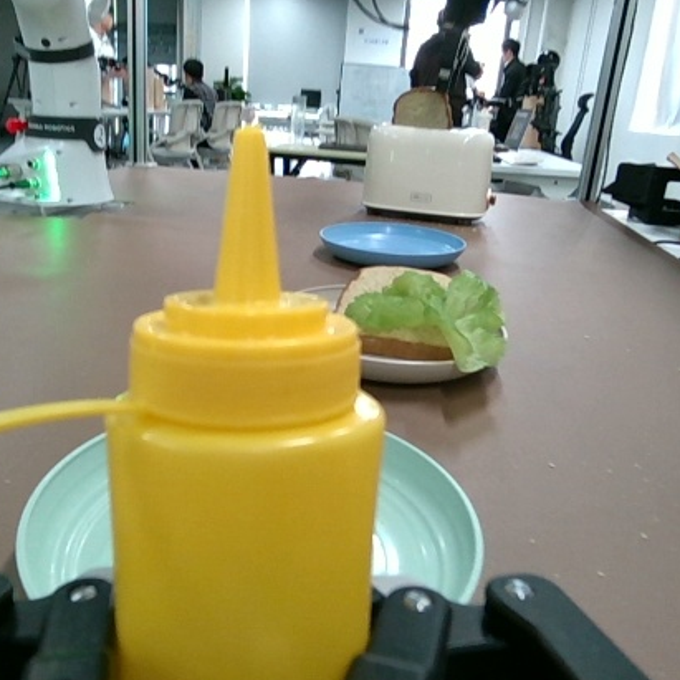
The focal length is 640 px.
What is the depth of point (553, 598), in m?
0.103
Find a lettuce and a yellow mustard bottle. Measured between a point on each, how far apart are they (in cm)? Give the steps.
Lettuce: at (460, 315), depth ≈ 51.5 cm
Yellow mustard bottle: at (247, 447), depth ≈ 8.7 cm
Offset across the image ≈ 13.9 cm
Depth offset = 51.5 - 8.7 = 42.8 cm
Straight-line distance = √(offset across the image² + depth offset²) = √(13.9² + 42.8²) = 45.0 cm
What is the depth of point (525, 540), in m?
0.315
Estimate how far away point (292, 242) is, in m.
0.938
